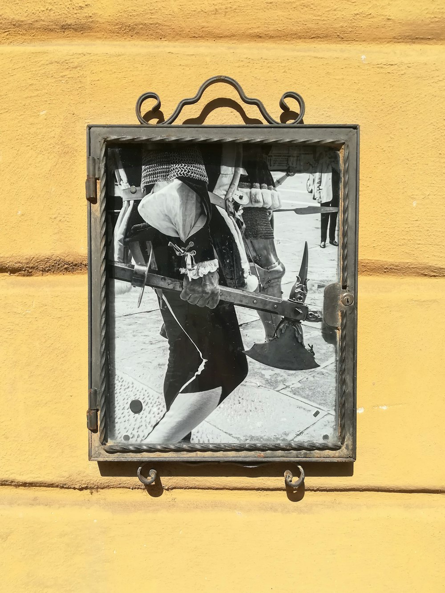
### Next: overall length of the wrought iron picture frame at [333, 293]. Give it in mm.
My estimate is 510mm.

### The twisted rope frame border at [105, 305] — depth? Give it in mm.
Looks like 740mm.

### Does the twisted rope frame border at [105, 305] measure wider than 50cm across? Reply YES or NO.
NO

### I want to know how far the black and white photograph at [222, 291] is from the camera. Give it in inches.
Roughly 29.4in.

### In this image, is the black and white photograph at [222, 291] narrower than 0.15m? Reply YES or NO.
NO

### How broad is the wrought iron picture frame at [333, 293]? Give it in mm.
The wrought iron picture frame at [333, 293]: about 356mm.

